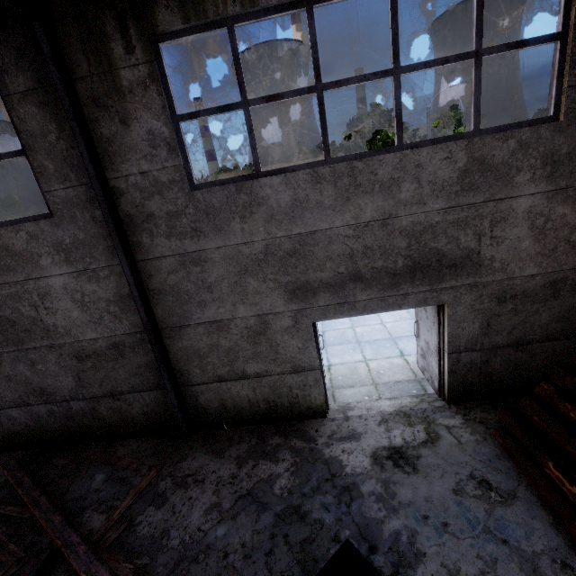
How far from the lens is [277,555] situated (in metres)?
3.86

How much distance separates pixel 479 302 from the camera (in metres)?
5.05

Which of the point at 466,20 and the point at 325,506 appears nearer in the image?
the point at 325,506

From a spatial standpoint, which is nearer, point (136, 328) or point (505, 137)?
point (505, 137)

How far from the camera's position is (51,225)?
4.91 meters

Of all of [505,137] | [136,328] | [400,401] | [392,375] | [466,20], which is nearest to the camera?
[505,137]

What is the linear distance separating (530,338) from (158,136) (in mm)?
7198

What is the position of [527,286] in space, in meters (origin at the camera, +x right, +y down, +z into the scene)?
(4.10, -0.02, 4.92)

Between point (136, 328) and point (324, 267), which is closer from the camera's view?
point (324, 267)

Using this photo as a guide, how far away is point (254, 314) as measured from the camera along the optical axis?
5297 millimetres

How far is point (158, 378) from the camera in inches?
230

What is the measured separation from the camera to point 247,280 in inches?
200

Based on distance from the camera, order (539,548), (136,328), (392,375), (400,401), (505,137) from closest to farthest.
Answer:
(539,548)
(505,137)
(136,328)
(400,401)
(392,375)

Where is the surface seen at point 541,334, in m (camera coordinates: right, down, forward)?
(4.56, 0.83, 5.19)

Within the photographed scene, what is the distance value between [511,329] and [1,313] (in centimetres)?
952

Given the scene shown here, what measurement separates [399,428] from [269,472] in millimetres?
2514

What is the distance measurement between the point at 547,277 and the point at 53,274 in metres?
8.62

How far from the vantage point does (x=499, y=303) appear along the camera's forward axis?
5035mm

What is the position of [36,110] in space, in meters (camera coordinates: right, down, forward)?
(-3.80, -2.69, 4.36)

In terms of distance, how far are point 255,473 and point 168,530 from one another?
148 cm

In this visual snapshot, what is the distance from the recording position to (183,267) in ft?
16.6

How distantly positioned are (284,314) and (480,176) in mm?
3805

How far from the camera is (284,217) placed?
15.5 ft
